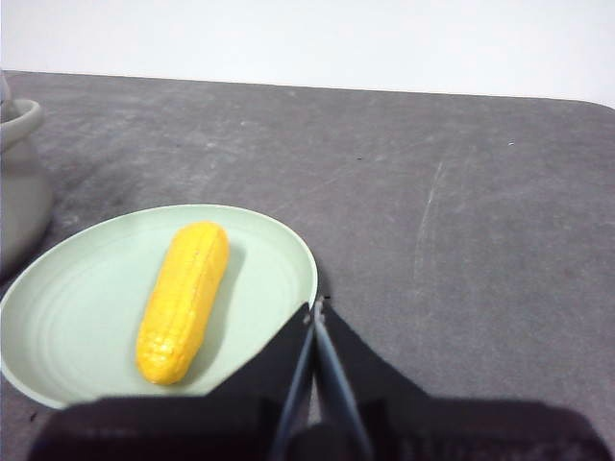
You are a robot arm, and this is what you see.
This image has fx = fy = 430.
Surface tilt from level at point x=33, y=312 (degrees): 46°
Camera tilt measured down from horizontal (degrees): 34°
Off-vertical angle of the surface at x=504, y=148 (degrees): 90°
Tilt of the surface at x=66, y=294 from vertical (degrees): 71°
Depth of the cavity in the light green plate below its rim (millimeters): 21 mm
